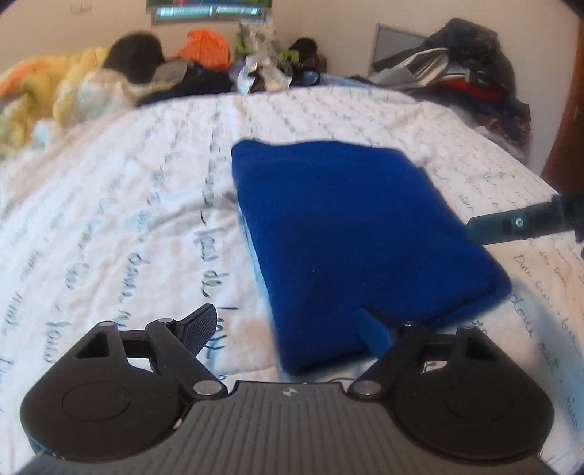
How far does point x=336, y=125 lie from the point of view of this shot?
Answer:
Close to 48.3 cm.
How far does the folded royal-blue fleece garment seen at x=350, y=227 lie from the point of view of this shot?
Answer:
Close to 21.0 cm.
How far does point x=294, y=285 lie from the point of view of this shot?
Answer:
Close to 17.1 cm.
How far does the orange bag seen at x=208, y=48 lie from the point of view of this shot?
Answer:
Close to 117.5 cm.
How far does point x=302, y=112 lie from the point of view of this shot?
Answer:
Close to 53.5 cm.
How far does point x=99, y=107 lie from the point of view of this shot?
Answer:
Close to 54.3 cm.
